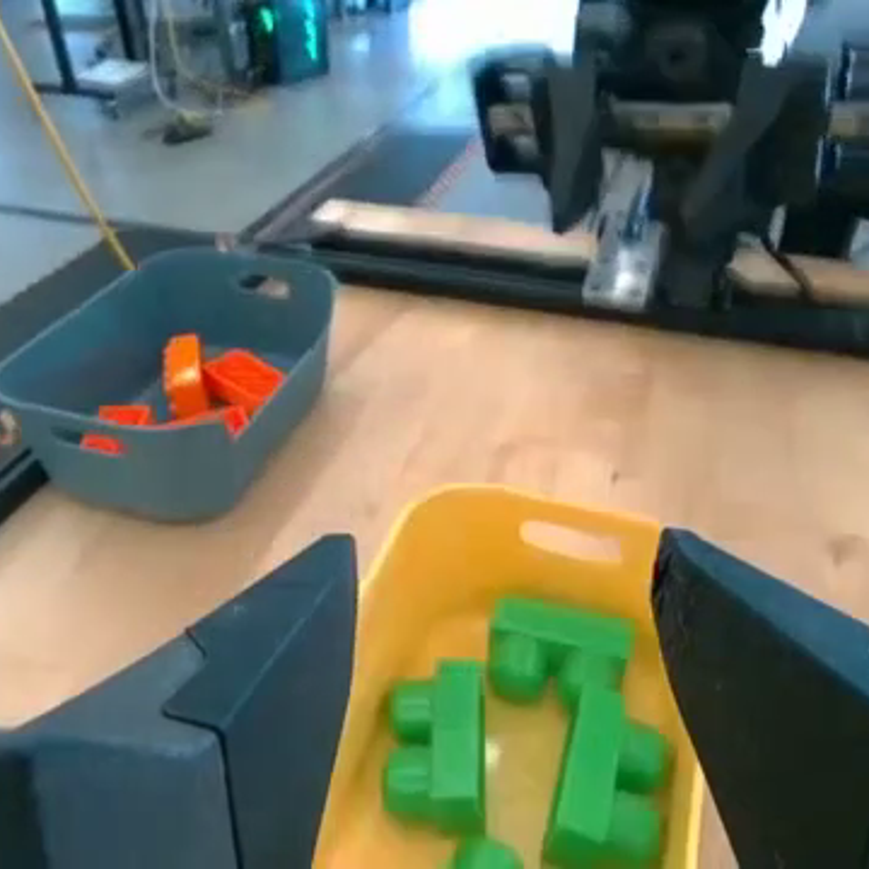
Range to the yellow bin at (476, 517)? Measure in m.
=> 0.36 metres
